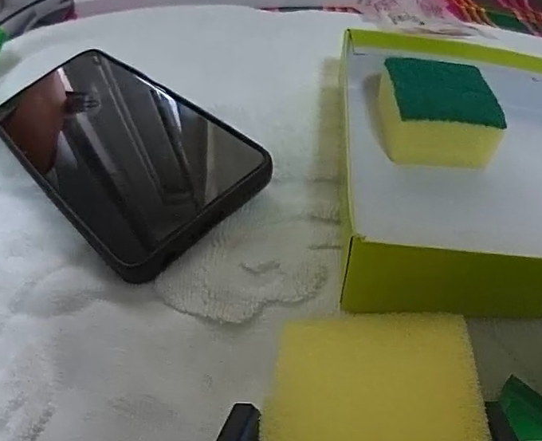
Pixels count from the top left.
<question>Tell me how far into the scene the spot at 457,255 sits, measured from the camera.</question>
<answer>13.2 centimetres</answer>
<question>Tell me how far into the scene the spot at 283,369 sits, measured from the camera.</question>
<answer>11.7 centimetres</answer>
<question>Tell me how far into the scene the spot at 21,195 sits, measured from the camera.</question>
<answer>21.0 centimetres</answer>
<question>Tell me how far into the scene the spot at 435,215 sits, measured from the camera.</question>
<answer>18.7 centimetres</answer>
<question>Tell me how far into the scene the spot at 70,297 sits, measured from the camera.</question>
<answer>16.9 centimetres</answer>
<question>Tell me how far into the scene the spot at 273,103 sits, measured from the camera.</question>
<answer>25.0 centimetres</answer>
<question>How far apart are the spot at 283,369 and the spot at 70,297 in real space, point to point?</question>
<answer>9.4 centimetres</answer>
